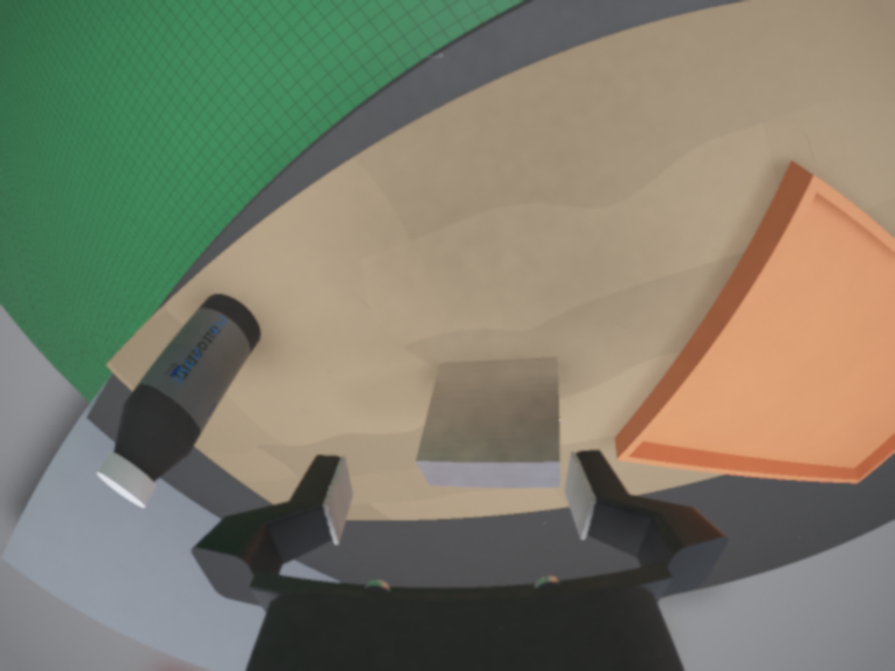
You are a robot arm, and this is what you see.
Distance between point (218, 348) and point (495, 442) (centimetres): 16
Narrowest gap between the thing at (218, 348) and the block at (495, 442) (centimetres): 11
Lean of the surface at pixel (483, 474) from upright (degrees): 90
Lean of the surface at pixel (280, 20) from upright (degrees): 90
